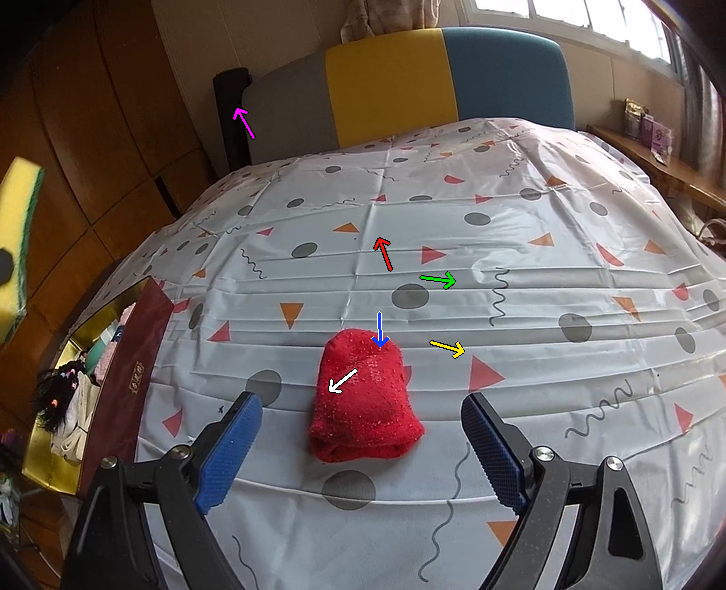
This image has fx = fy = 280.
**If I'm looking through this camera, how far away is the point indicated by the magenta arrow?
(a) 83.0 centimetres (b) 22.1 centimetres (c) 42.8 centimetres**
(a)

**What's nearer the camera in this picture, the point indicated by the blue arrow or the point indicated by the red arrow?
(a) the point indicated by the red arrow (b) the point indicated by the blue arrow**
(b)

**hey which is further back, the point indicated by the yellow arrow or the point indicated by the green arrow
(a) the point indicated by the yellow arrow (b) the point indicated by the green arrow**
(b)

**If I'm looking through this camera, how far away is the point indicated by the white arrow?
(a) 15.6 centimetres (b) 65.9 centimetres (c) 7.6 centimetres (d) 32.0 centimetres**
(a)

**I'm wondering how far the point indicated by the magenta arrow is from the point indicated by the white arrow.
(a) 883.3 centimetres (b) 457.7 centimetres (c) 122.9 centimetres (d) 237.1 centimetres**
(c)

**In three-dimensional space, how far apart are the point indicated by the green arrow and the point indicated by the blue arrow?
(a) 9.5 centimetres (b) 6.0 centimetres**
(a)

